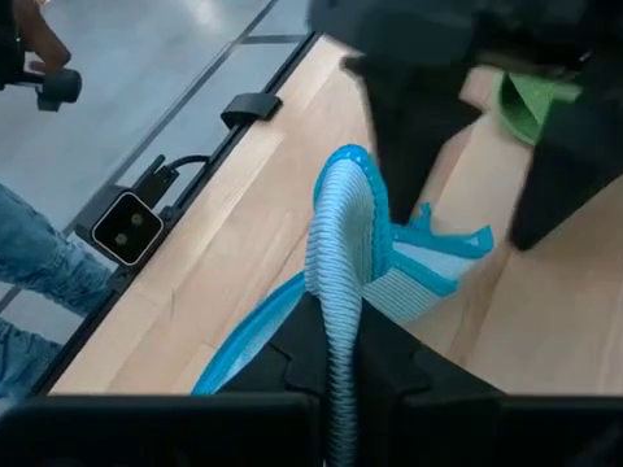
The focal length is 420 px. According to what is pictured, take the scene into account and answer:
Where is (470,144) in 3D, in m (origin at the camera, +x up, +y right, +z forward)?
(0.056, 0.100, 0.271)

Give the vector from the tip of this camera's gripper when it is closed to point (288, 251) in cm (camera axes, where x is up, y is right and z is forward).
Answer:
(0.8, -1.8, 16.2)

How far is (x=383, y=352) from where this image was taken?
0.072m

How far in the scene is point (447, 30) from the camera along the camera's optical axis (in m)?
0.124

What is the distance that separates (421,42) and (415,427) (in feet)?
0.358

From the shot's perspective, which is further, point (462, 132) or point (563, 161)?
point (462, 132)

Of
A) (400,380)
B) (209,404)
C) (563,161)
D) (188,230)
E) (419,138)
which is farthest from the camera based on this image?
(188,230)

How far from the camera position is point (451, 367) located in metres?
0.067

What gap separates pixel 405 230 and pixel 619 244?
10.2 cm

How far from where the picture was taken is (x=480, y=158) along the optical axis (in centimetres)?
26.2

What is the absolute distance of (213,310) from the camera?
0.264m

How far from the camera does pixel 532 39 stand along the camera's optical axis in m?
0.150

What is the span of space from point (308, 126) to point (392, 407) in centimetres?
30.0

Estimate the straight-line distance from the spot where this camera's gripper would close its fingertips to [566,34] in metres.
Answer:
0.123

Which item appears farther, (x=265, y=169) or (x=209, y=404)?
(x=265, y=169)

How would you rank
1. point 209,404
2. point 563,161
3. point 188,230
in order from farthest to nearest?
point 188,230 > point 563,161 > point 209,404

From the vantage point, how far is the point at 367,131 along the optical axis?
1.023ft

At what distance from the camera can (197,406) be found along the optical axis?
34 mm

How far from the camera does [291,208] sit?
0.293 metres

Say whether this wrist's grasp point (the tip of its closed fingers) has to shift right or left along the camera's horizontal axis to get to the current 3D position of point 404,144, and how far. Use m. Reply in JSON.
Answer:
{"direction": "right", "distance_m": 0.034}

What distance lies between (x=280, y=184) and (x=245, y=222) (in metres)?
0.039

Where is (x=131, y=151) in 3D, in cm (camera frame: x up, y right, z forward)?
(41.3, -90.1, 204.8)

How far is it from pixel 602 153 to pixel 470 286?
3.19 inches

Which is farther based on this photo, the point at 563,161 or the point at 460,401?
the point at 563,161

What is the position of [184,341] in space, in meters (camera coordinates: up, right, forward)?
(-0.068, -0.079, 0.257)

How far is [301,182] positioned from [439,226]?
10.6cm

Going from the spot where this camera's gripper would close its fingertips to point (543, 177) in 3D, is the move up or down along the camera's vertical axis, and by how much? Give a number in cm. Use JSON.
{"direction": "up", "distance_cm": 4.6}
